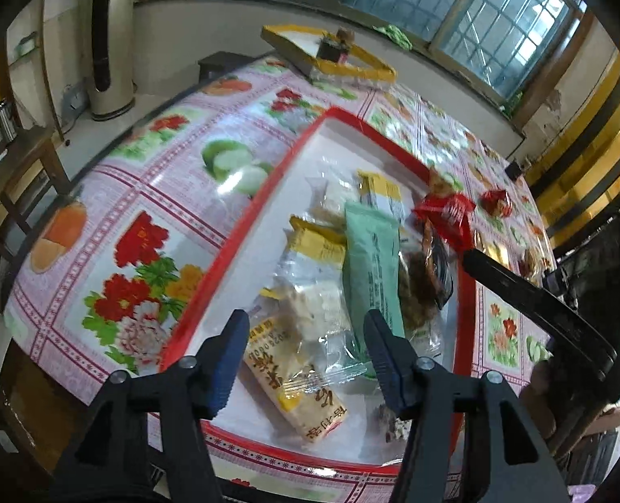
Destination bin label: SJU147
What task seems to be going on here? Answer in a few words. Picking up packaged snacks
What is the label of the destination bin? The destination bin is labelled SJU147.
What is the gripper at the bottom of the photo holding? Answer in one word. Nothing
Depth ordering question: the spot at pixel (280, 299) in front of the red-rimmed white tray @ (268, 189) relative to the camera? Yes
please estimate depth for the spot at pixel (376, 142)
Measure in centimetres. 25.0
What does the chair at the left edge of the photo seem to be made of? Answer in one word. Wood
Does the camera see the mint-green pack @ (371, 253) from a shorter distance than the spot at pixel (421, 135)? Yes
